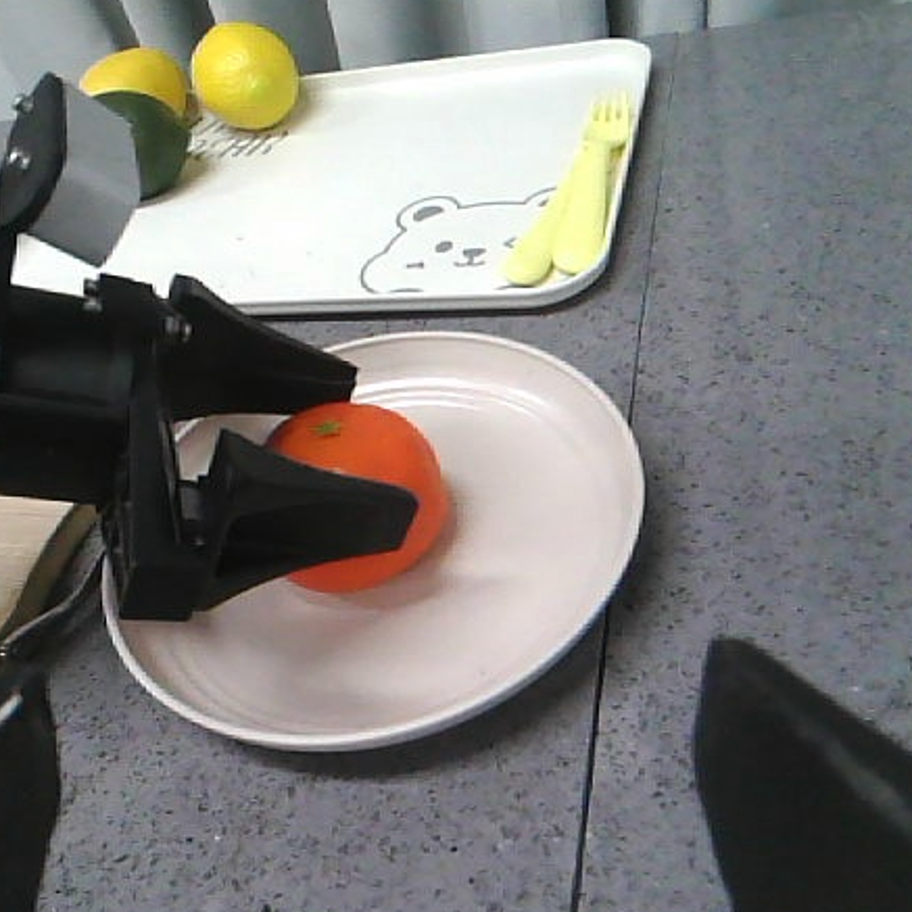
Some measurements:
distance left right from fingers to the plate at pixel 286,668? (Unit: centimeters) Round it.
3 left

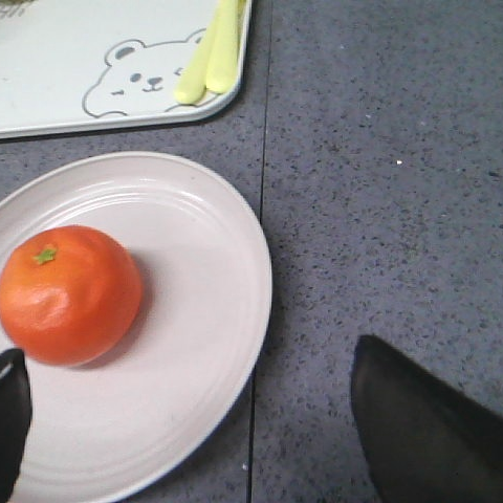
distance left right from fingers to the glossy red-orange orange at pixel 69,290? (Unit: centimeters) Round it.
6 left

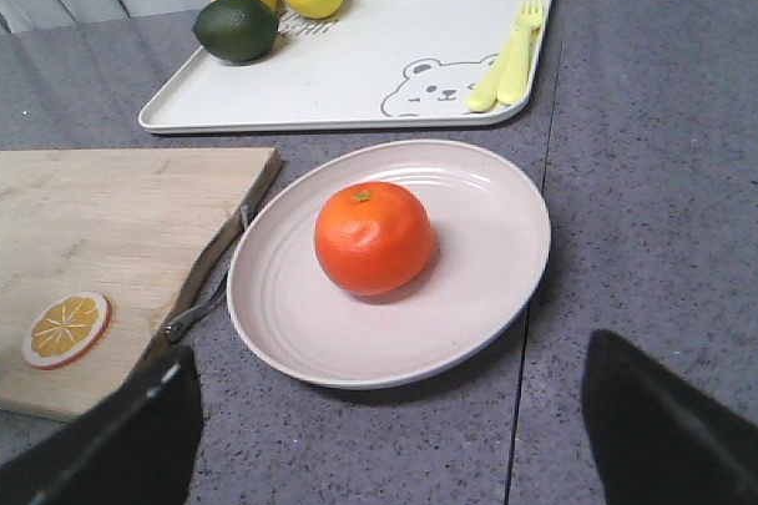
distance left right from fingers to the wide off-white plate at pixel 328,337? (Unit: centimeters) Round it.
4 left

